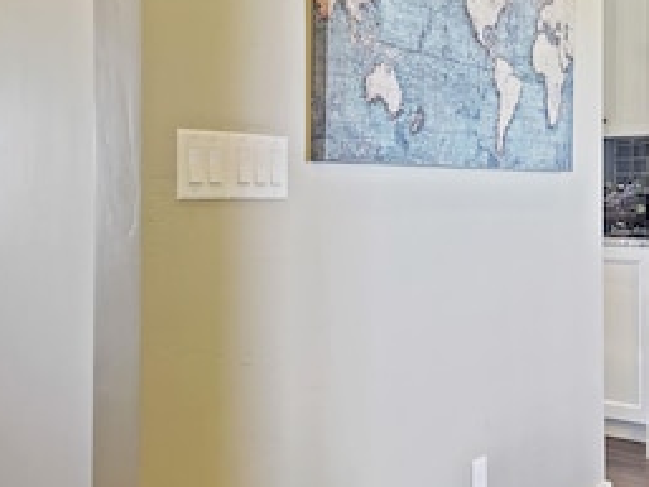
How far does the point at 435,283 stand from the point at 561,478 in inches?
39.0

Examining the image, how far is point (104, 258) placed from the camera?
144cm

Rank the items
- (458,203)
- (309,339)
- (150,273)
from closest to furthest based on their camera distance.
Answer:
(150,273)
(309,339)
(458,203)

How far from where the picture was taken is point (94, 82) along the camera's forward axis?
4.87 ft

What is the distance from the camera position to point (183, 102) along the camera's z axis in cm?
144

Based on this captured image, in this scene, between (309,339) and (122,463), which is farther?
(309,339)

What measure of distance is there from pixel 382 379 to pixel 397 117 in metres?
0.59

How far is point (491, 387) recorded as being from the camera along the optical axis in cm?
231

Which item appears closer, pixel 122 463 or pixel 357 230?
pixel 122 463

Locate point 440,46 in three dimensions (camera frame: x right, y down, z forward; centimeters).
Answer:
(28, -48, 202)

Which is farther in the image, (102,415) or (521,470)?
(521,470)

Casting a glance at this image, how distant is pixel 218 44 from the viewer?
1504 mm

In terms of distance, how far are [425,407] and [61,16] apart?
1.20 metres

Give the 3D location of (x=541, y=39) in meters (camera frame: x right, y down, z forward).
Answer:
(0.64, -0.61, 2.49)

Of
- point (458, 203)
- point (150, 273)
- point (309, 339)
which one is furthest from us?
point (458, 203)

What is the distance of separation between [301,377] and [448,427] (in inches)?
23.2

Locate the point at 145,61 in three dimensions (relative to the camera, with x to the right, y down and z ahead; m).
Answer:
(-0.30, -0.30, 1.38)

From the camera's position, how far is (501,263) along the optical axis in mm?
2361

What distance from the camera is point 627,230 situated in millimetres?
4169

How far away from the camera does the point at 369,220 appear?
6.11 feet

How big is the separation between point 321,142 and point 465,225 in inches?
25.6

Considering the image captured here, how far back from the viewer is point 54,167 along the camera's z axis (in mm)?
1669

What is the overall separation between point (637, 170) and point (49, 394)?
357 cm
